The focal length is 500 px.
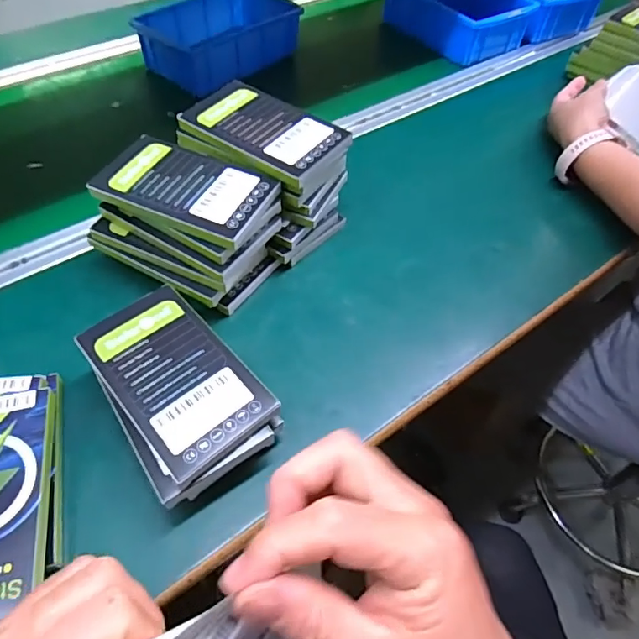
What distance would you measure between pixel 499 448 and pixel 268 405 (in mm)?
816

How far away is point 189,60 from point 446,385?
47.9cm

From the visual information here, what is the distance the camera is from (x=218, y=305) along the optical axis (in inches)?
16.14

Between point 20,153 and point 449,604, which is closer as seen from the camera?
point 449,604

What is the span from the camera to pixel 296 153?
0.402m

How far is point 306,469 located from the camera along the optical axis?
20.7 cm

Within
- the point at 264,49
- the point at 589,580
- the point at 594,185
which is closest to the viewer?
the point at 594,185

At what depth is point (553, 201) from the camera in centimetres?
52.7

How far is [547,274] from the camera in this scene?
0.465m

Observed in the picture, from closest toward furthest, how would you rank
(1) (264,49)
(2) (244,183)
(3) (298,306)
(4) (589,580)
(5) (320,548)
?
(5) (320,548) < (2) (244,183) < (3) (298,306) < (1) (264,49) < (4) (589,580)

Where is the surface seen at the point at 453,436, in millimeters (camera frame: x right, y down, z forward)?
(272, 238, 1046)

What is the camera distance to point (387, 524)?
18.4cm

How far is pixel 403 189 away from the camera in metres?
0.546

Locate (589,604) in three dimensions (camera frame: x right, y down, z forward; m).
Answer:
(0.491, 0.520, 0.952)

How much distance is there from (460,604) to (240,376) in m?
0.190

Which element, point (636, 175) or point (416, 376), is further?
point (636, 175)

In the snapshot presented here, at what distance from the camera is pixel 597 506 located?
40.29 inches

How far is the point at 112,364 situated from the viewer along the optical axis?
332 mm

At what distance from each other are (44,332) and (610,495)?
1018 millimetres

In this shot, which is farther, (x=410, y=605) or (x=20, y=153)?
(x=20, y=153)

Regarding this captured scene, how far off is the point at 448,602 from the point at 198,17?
73.5 cm

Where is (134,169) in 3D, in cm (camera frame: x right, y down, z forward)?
(-15.1, -12.2, 39.7)

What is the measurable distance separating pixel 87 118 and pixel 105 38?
0.751ft
